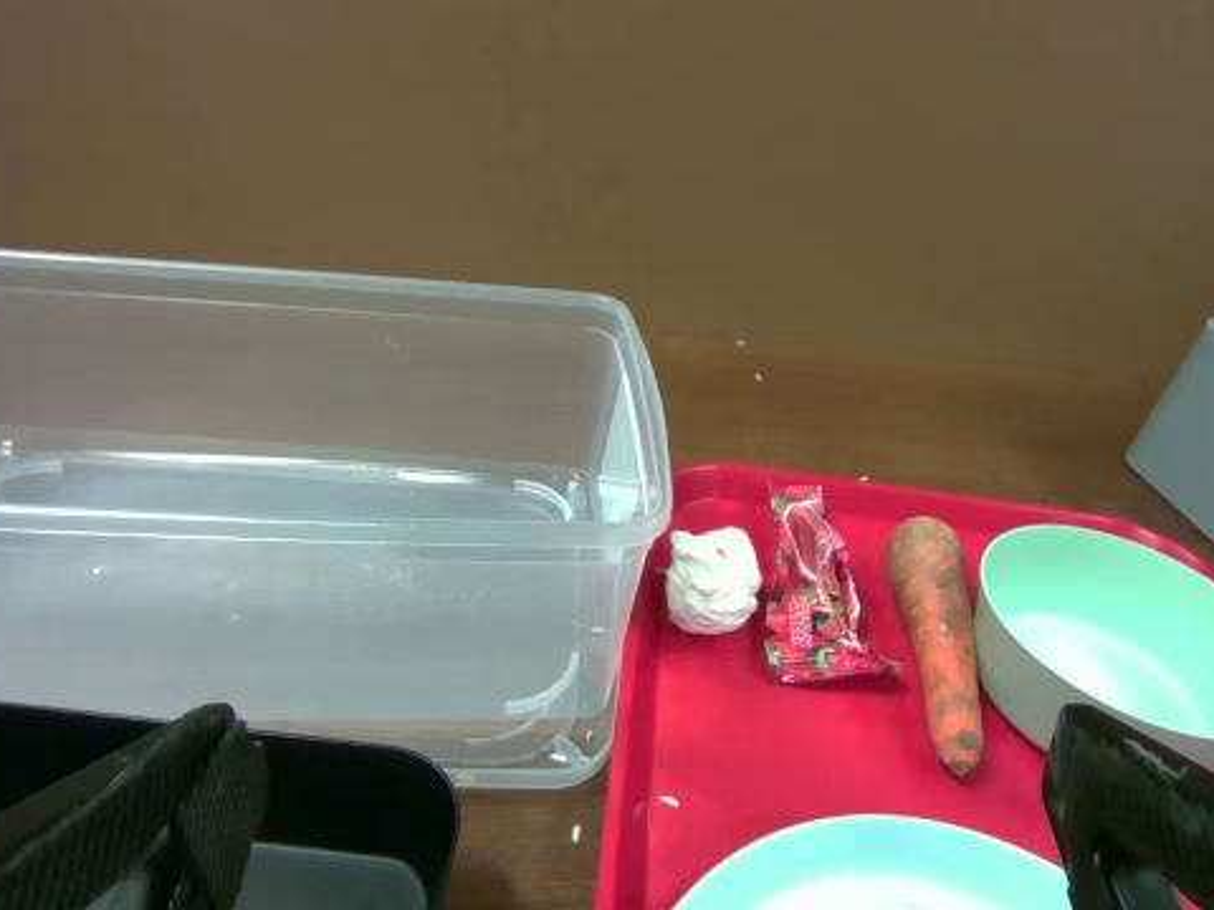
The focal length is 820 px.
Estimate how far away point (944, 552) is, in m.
0.37
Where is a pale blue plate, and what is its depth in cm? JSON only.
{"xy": [851, 860], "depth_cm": 25.4}
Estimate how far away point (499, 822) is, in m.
0.27
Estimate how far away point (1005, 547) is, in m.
0.36
